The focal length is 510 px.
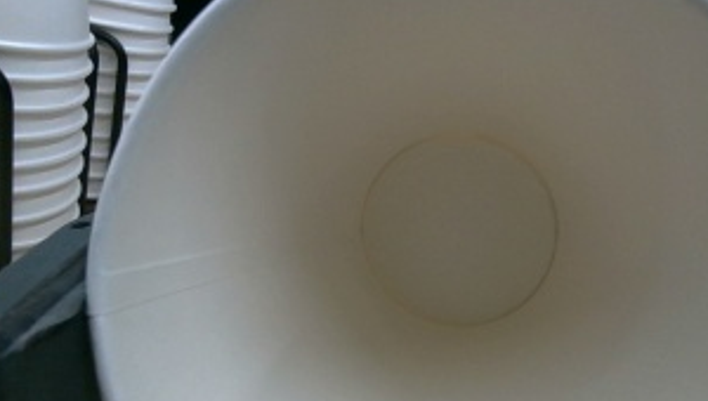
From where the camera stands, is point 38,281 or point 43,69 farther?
point 43,69

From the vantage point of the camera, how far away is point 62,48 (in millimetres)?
234

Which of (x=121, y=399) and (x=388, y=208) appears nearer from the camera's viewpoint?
(x=121, y=399)

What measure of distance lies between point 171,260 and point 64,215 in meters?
0.24

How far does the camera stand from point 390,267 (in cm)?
13.3

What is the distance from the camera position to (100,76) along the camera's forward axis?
307 mm

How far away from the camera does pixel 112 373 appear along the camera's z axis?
0.07m

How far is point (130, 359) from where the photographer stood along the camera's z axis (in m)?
0.07

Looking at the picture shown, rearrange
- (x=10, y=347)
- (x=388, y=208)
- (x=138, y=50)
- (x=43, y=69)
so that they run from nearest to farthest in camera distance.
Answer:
1. (x=10, y=347)
2. (x=388, y=208)
3. (x=43, y=69)
4. (x=138, y=50)

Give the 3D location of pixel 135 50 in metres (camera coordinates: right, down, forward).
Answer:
(-0.136, -0.094, 0.316)

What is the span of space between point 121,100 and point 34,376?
0.962 feet

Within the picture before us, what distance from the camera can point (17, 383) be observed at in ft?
0.18

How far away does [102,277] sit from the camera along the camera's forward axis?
0.210 ft

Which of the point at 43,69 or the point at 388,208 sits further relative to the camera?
the point at 43,69

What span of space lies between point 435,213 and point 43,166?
0.695 feet

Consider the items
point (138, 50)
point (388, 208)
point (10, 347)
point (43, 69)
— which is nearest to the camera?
point (10, 347)

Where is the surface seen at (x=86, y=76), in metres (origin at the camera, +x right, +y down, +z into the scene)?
(-0.136, -0.063, 0.257)

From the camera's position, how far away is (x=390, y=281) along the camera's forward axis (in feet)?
0.44

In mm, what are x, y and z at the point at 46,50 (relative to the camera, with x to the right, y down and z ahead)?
(-138, -67, 226)

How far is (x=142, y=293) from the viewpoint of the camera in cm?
6.9

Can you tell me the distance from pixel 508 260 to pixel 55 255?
9.6cm

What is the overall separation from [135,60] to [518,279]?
285 millimetres
